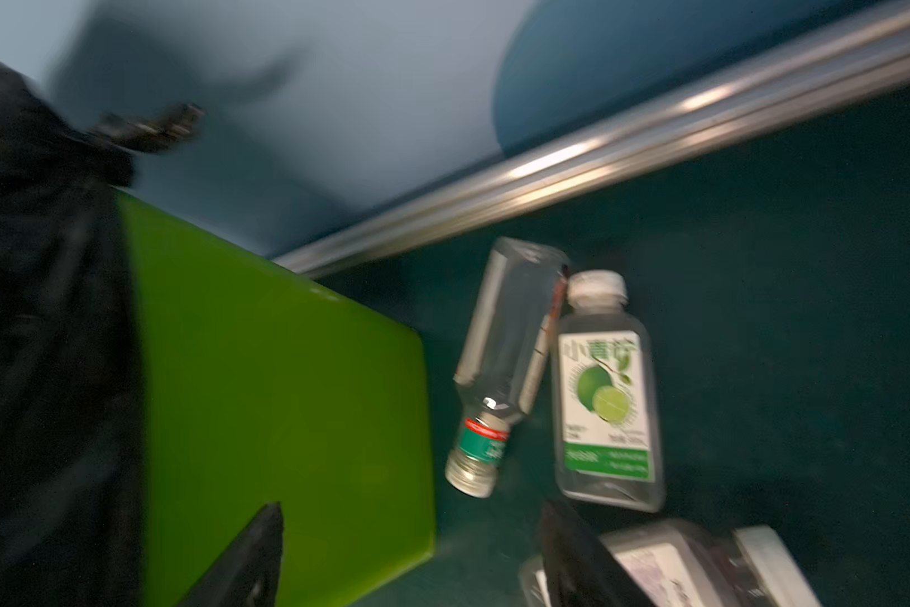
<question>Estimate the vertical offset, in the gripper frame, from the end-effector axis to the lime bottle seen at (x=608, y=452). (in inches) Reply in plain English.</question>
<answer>The TCP, moving up or down in the gripper frame to center on the lime bottle seen at (x=608, y=452), needs to go 4.5 inches down.</answer>
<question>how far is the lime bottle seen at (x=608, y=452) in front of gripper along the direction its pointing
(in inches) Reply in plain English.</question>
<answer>About 5.1 inches, forward only.</answer>
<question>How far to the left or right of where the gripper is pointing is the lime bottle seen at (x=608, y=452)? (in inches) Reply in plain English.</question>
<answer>For the lime bottle seen at (x=608, y=452): 5.8 inches right.</answer>
